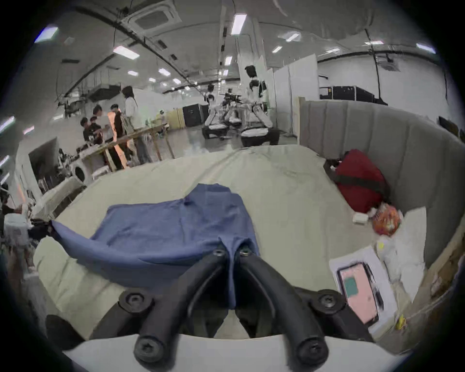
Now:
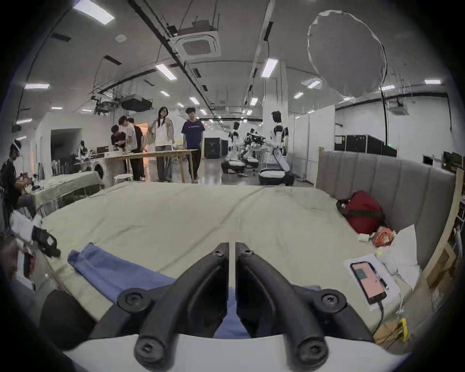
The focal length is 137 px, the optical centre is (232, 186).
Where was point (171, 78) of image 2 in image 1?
[134, 57]
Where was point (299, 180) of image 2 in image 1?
[285, 135]
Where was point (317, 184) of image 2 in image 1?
[300, 139]
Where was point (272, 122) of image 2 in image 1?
[247, 78]
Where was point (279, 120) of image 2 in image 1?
[254, 75]
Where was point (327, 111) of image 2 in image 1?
[307, 59]
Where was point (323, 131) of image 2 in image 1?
[305, 82]
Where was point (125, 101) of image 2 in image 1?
[92, 94]
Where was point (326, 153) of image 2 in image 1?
[307, 102]
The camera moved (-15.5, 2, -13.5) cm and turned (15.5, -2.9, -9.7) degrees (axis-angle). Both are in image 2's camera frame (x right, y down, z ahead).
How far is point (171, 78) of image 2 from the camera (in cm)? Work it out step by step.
Match in image 1: (134, 57)
Lens distortion: too large to triangulate
Estimated depth ≈ 357.4 cm
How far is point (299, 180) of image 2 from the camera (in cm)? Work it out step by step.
Match in image 1: (285, 135)
Lens distortion: too large to triangulate
Estimated depth ≈ 325.7 cm
